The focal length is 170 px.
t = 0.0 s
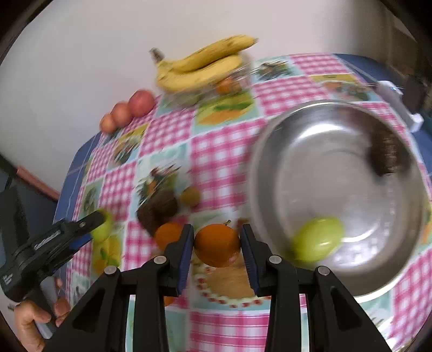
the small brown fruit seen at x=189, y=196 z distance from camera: 20.1 cm
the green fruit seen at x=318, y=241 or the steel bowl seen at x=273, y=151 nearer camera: the green fruit
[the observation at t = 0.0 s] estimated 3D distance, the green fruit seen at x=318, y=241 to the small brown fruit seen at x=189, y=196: 15.0 cm
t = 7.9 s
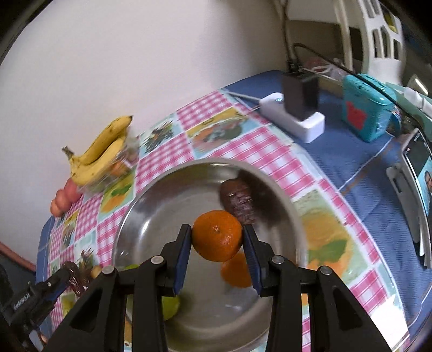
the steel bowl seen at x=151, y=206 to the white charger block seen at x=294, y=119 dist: 24.5 cm
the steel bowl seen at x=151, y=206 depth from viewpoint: 22.9 cm
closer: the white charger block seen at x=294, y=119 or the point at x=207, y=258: the point at x=207, y=258
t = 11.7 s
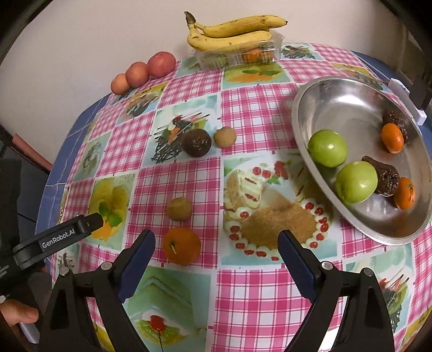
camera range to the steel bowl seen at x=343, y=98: 16.6 cm
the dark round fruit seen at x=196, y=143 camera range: 17.9 cm
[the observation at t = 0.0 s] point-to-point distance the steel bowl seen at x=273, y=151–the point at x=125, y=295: 19.1 cm
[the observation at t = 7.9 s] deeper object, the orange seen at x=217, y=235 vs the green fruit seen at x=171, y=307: the green fruit
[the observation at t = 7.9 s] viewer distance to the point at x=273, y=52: 35.7 cm
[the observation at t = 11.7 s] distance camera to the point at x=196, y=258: 15.5 cm
